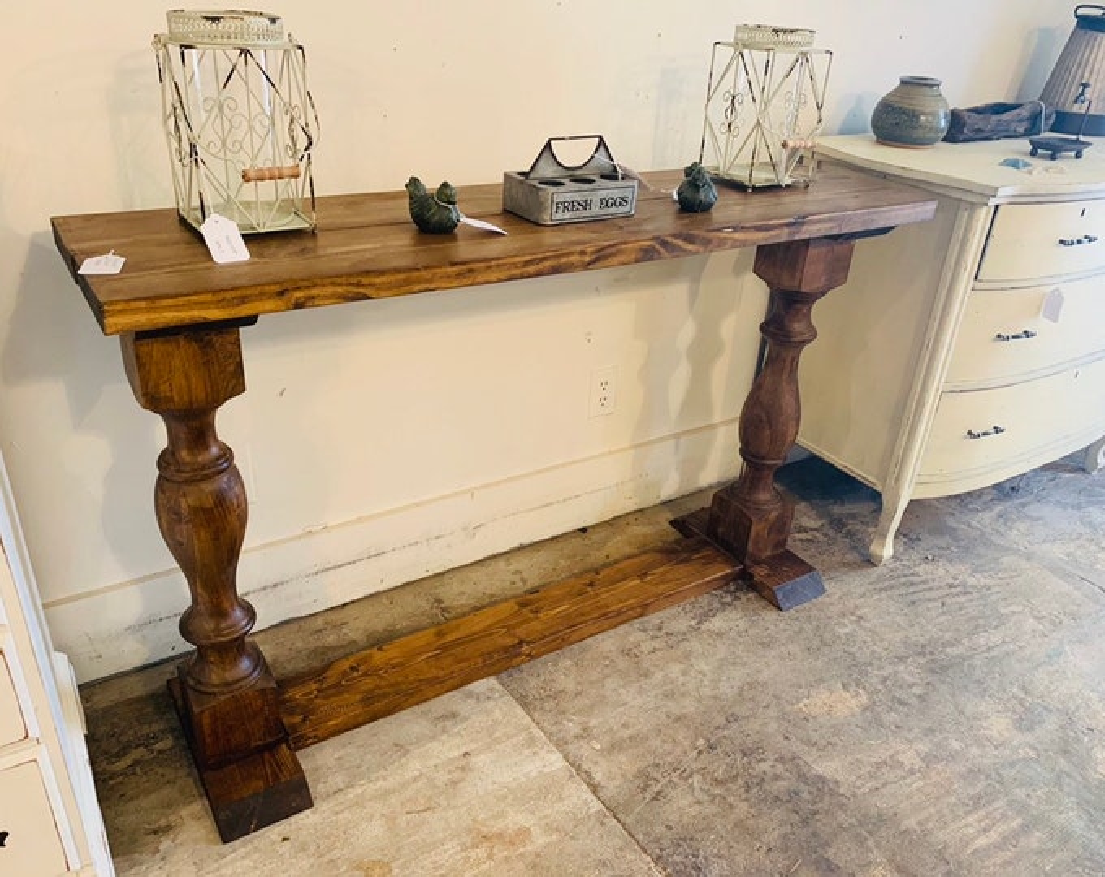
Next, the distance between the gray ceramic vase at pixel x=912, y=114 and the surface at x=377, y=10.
1.15 m
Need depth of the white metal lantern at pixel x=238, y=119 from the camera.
2.11 m
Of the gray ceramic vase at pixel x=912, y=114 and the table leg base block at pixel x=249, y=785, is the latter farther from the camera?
nope
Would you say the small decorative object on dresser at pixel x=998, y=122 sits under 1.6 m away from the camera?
nope
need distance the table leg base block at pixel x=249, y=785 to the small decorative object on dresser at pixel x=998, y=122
2.12 m
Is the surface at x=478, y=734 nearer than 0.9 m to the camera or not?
nope
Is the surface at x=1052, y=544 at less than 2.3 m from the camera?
nope
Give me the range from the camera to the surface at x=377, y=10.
2.16 m
